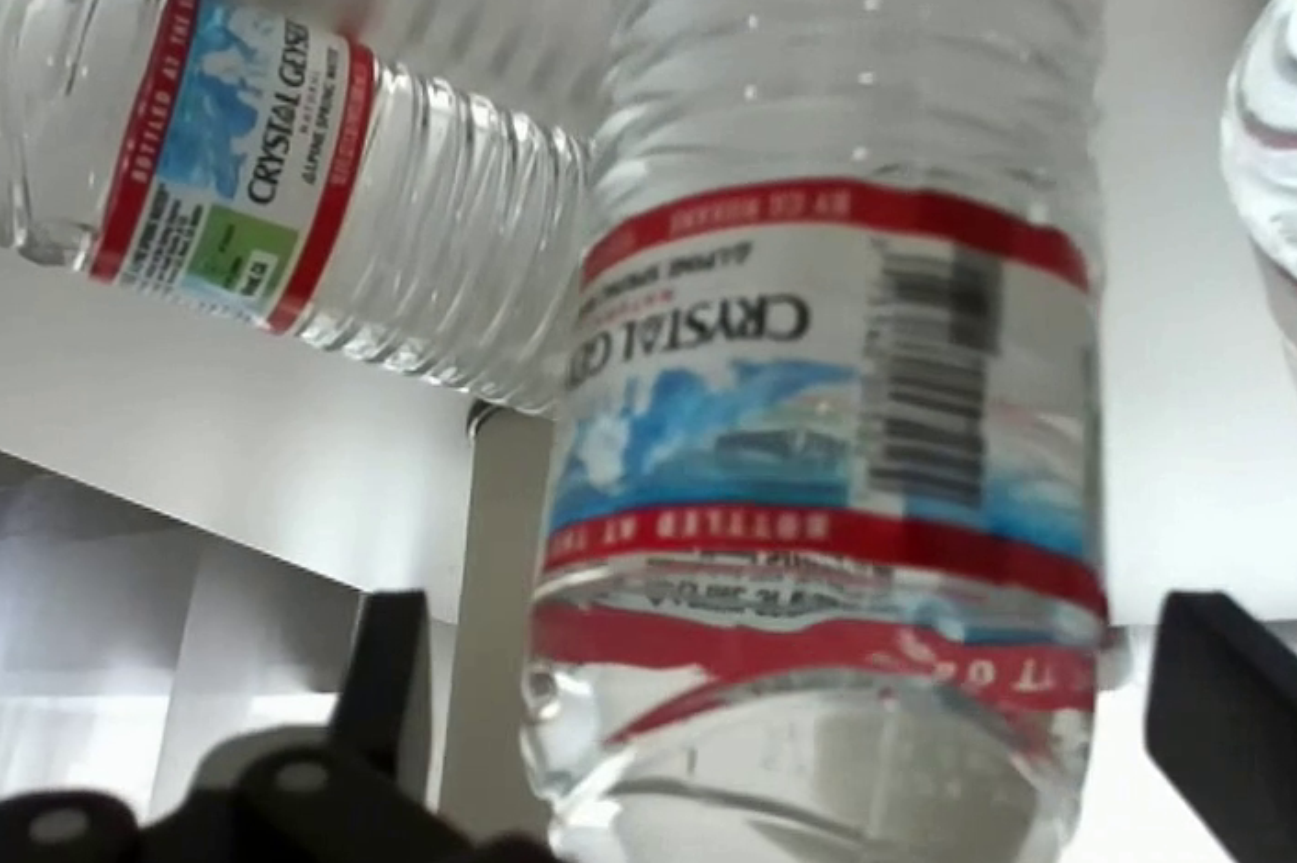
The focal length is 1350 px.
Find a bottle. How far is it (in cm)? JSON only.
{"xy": [825, 415], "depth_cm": 13.3}
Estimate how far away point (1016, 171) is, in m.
0.147
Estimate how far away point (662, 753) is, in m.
0.123
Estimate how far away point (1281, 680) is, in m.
0.119
